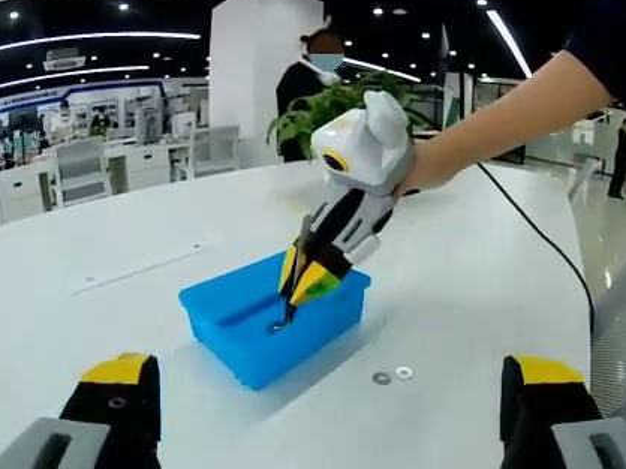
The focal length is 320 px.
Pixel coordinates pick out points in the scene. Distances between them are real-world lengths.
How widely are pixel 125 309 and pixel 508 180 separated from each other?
54.95 inches

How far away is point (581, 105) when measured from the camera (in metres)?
0.201

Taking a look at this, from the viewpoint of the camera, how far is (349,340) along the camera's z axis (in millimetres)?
310

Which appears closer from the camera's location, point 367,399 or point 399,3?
point 367,399

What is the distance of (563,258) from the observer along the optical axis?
0.456 metres

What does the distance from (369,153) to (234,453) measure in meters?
0.255

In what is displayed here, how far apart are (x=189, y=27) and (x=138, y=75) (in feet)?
5.378

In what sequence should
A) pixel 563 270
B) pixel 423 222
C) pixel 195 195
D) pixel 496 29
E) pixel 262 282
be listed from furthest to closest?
pixel 496 29 → pixel 195 195 → pixel 423 222 → pixel 563 270 → pixel 262 282

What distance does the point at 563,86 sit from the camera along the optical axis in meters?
0.201

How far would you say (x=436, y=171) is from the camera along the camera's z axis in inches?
11.33

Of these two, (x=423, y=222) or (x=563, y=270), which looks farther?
(x=423, y=222)

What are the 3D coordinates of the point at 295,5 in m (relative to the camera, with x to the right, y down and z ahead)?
(-0.244, -2.735, 3.068)

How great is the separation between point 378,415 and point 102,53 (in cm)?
658.5

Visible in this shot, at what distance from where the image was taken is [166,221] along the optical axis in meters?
0.652

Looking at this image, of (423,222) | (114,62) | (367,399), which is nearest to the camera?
(367,399)

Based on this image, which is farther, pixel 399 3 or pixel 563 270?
pixel 399 3

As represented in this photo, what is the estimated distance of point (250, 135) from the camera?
3.237 meters

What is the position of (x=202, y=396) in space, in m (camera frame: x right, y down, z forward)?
(-0.095, 0.139, 0.234)

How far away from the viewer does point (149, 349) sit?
0.280 m

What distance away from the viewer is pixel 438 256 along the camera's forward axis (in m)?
0.491

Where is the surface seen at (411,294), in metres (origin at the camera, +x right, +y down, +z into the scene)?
(0.125, 0.078, 0.389)

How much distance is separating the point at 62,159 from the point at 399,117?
2.538 m

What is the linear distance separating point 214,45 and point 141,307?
4.013 metres
